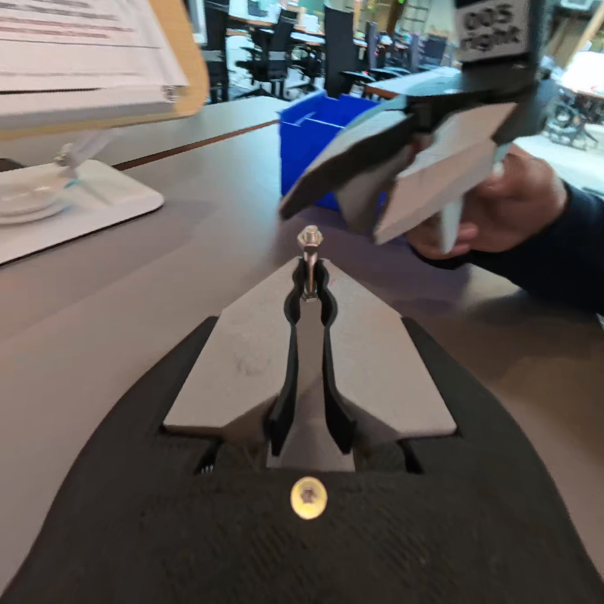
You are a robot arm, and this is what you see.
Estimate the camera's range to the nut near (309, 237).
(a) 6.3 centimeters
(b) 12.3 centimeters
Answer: b
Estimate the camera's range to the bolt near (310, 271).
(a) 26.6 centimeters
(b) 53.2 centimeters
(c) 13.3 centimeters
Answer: c
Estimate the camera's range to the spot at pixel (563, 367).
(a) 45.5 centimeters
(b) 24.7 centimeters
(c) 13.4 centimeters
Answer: b
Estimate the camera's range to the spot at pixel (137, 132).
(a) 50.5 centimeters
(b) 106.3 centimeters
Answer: a
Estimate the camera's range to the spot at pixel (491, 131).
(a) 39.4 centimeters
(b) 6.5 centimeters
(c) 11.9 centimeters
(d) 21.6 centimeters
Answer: c
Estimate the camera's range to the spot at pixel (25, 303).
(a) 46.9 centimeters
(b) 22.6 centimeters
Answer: b
